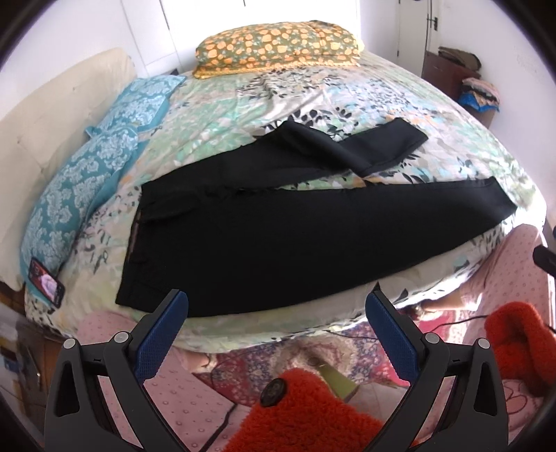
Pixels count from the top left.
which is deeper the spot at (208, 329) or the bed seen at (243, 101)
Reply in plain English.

Comparing the bed seen at (243, 101) and the spot at (208, 329), the more distant object is the bed seen at (243, 101).

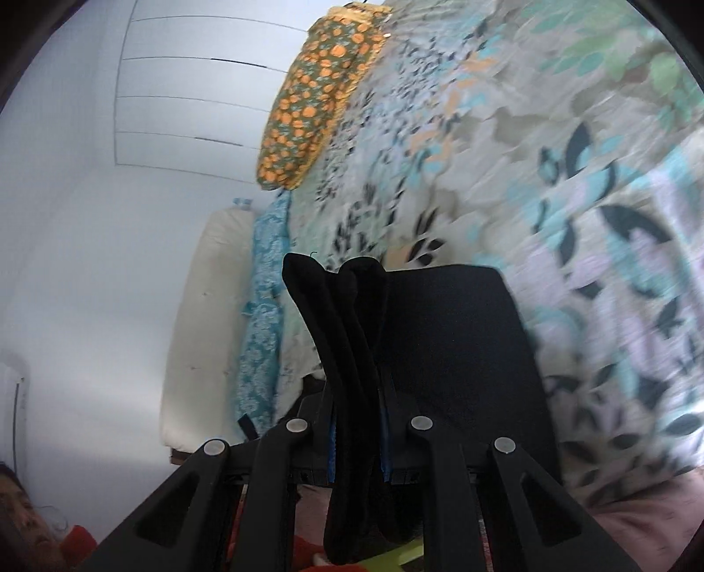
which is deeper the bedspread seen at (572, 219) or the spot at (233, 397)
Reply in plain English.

Comparing the spot at (233, 397) and the bedspread seen at (572, 219), the more distant object is the spot at (233, 397).

